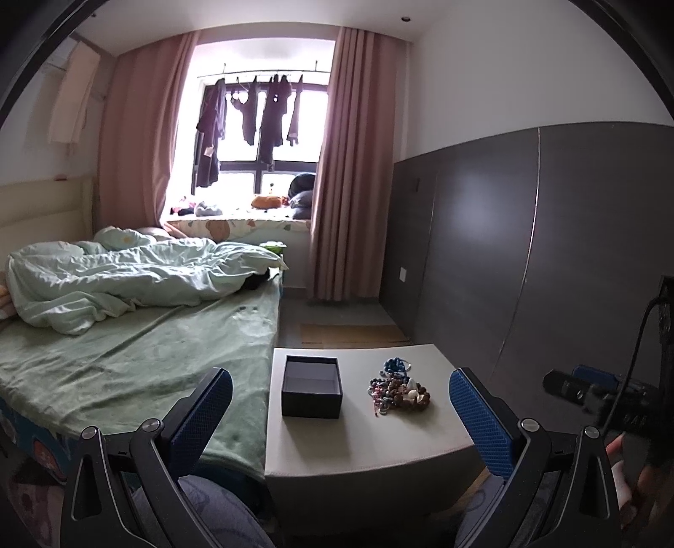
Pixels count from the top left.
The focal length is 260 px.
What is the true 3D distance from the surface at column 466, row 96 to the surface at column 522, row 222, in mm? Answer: ~802 millimeters
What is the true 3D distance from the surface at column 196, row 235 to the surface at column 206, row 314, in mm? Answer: ~1405 millimeters
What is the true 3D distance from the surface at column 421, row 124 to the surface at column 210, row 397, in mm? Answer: ~1947 millimeters
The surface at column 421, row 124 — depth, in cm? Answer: ~146.9 centimeters
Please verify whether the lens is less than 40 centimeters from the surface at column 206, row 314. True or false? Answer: false
